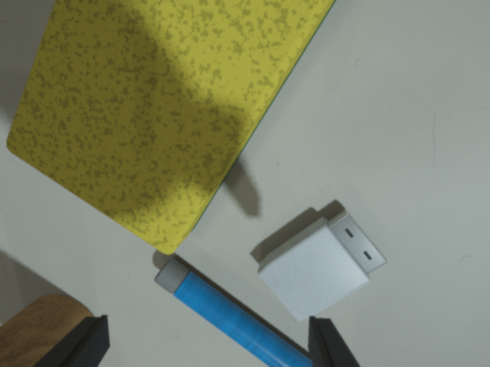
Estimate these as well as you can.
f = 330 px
Is the closest approach of the TCP's axis to the sponge within 1 inch?
nope
Pixel <160, 231> - up or down from the gripper axis in the wrist image? Use a full sentence.
In my own camera frame, to point at pixel <160, 231> I have to go up.
Along the line the hand is pointing, how far ahead of the fingertips does the sponge lie? A rough figure will do. Use a full sentence.
In the gripper's forward direction, the gap from the tips to the sponge measures 1 inch.
Across and up/down, how far is pixel <45, 149> from where the TCP is pointing? A rough figure will do. Use a full sentence.
To face pixel <45, 149> head-on, the hand should translate 2 inches to the left and 2 inches up.
Current distance from fingertips to the marker? A rough figure will do. Use a full sentence.
The Euclidean distance from the gripper fingertips to the marker is 2 inches.
Which is nearer to the fingertips of the gripper, the plug or pixel <275, 65>? Use a full sentence.
Between the plug and pixel <275, 65>, the closer to the fingers is the plug.
Would the gripper have to move left or right to meet pixel <160, 231>? Use a full sentence.
In this image, pixel <160, 231> sits on the gripper's left.
